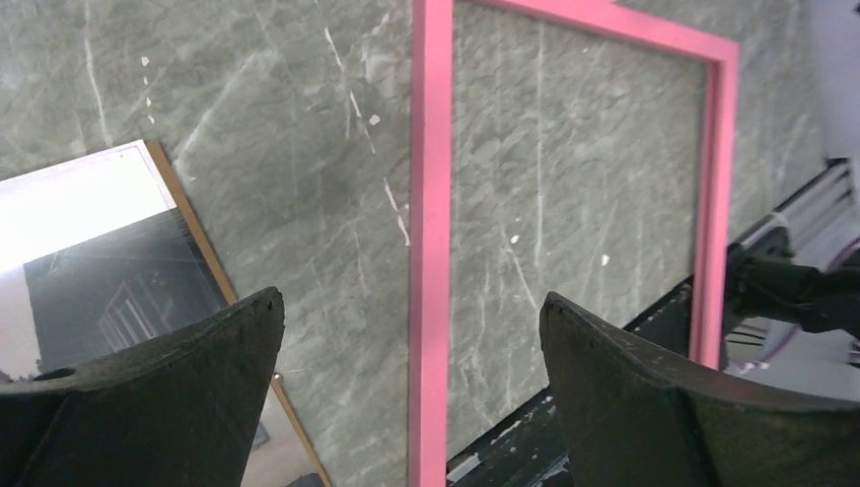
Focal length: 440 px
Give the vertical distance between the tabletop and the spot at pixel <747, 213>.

Around 0.0 centimetres.

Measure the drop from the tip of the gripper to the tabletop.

Around 14.3 centimetres.

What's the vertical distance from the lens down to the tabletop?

Around 27.5 centimetres.

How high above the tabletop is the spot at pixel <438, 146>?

Around 2.1 centimetres.

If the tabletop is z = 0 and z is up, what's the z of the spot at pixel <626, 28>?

Around 2.5 centimetres.

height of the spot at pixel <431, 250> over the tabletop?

Around 2.1 centimetres.

